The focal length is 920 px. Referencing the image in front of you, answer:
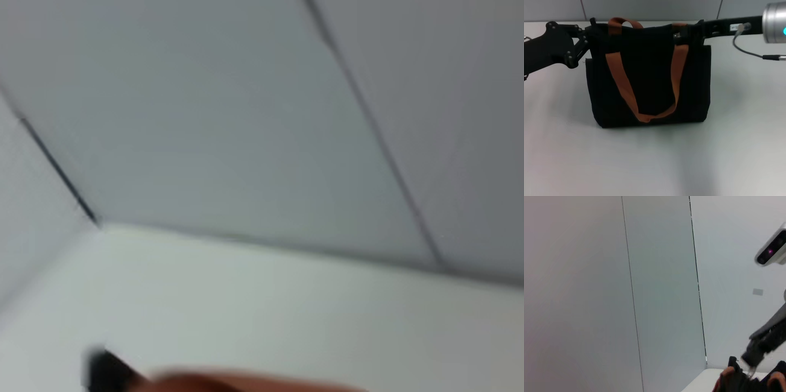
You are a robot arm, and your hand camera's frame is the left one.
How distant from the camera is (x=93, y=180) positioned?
2.686 ft

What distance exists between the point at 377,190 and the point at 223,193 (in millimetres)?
159

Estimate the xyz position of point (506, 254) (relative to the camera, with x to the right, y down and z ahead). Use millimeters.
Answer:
(135, 32, 525)

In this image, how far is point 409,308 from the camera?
1.920 feet

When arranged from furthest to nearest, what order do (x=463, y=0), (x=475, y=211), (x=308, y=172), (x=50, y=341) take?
(x=50, y=341)
(x=308, y=172)
(x=475, y=211)
(x=463, y=0)

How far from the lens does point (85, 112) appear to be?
2.412 ft

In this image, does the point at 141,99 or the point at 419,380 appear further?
the point at 141,99

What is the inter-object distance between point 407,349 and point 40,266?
42.9 centimetres

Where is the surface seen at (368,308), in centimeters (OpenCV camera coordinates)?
(6.9, 7.4, 60.5)

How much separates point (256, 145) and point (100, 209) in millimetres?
278

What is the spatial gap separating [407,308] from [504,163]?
0.147 metres

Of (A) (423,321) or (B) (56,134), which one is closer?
(A) (423,321)

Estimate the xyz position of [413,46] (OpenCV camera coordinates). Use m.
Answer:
(0.072, -0.072, 0.450)

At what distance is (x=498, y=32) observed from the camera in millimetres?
412

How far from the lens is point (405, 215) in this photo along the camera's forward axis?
566mm

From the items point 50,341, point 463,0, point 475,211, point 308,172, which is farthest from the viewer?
point 50,341

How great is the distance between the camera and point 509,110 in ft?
1.451

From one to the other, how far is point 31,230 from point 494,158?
510mm

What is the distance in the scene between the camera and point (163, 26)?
587 mm

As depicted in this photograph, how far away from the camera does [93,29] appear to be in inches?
25.28

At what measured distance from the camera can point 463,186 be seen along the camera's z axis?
0.504m

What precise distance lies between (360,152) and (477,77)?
4.63 inches

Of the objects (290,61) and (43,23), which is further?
(43,23)
